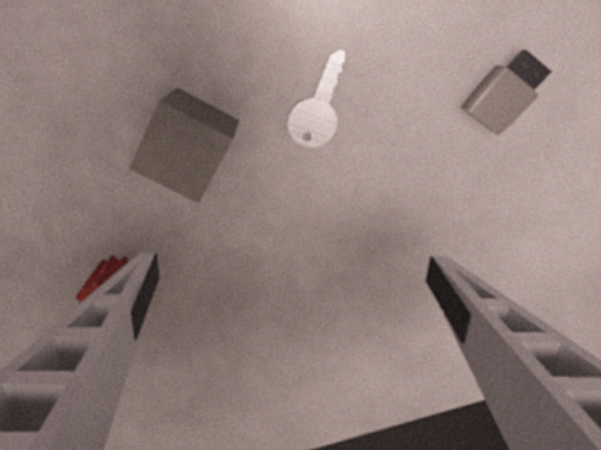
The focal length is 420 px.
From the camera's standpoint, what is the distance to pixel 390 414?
0.839ft

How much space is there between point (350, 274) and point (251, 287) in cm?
4.9

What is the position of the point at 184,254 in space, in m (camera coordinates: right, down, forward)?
(-0.057, 0.014, 0.202)

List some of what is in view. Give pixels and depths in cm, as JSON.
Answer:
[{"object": "key", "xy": [317, 108], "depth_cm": 16.9}, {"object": "block", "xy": [184, 144], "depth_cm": 14.7}, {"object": "plug", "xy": [507, 92], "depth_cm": 16.6}]

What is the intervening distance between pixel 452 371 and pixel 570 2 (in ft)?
0.592

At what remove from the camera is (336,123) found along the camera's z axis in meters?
0.173

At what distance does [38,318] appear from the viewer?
21.6 centimetres

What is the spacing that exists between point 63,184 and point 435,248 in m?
0.174

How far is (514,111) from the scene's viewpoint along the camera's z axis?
0.557 feet

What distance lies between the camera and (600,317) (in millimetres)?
229

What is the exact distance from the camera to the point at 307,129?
173 millimetres

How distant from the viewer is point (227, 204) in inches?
7.50

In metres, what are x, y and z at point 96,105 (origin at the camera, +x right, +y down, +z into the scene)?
(-0.086, -0.051, 0.166)

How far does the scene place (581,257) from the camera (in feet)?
0.696
